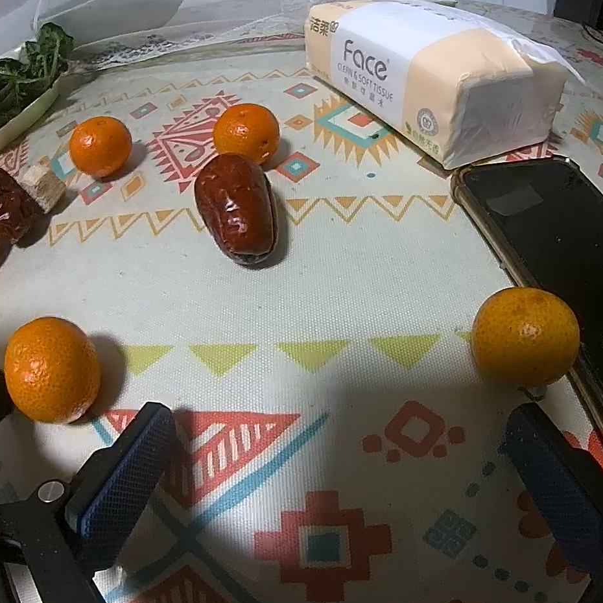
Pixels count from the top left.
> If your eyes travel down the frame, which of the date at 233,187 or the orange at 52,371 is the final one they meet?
the orange
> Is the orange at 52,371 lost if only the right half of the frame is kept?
yes
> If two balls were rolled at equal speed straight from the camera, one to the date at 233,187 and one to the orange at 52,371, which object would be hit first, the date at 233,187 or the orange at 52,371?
the orange
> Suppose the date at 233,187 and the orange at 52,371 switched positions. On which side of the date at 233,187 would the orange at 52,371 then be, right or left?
right
